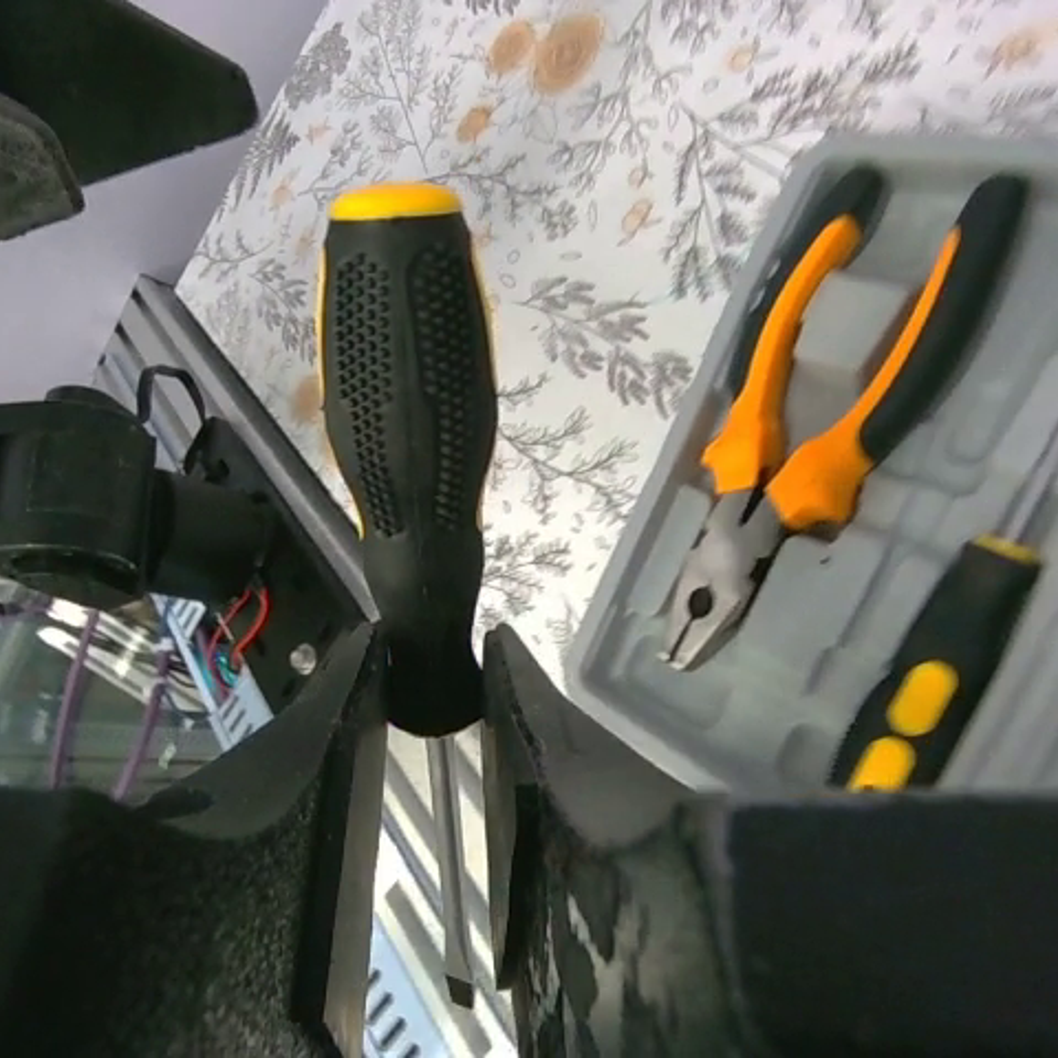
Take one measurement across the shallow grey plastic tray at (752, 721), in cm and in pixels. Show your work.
Real size ≈ 10.4 cm
Edge pixels: (705, 352), (997, 516)
Apparent size = √((997 − 705)² + (516 − 352)²) = 335 px
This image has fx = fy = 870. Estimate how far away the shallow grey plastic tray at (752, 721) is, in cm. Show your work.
Depth = focal length × real size / apparent size = 870 × 10.4 / 335 = 27.0 cm
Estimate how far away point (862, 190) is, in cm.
25.7
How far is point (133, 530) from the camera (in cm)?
37.5
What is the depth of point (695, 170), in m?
0.328
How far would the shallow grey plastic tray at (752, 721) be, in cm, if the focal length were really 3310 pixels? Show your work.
Depth = focal length × real size / apparent size = 3310 × 10.4 / 335 = 102.8 cm
